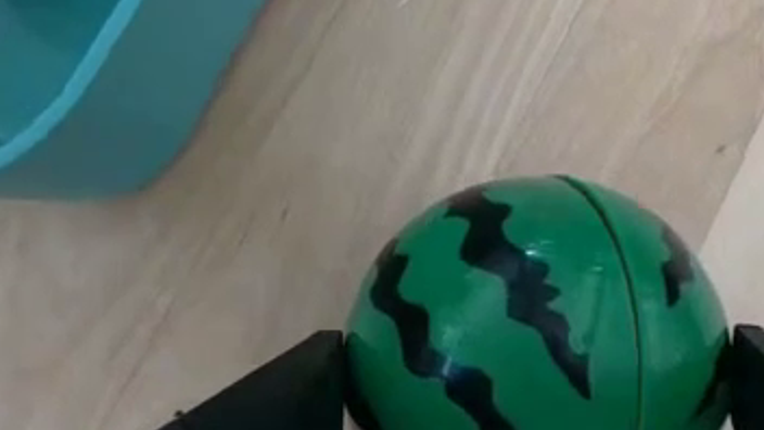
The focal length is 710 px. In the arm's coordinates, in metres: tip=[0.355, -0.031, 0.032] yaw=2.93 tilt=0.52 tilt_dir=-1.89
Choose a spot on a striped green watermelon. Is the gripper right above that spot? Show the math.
Striped green watermelon: at (535, 365)
Going straight down, the gripper lands at: (536, 357)
Gap right in the picture ≈ -0.004 m
Gap up in the picture ≈ -0.001 m
Picture right, in the arm's axes = (cos(yaw), sin(yaw)) = (cos(2.93), sin(2.93)) = (-0.978, 0.210)
Picture up, in the arm's axes = (-sin(yaw), cos(yaw)) = (-0.210, -0.978)
Move = gap right × picture right + gap up × picture up = -0.004 × (-0.978, 0.210) + (-0.001) × (-0.210, -0.978) = (0.004, 0.000) m
Goal = tip + move = (0.355, -0.031) + (0.004, 0.000) = (0.359, -0.031) m
Distance to move = √(0.004² + 0.000²) = 0.004 m
Lined up (within 0.02 m)? 0.004 < 0.02, so yes
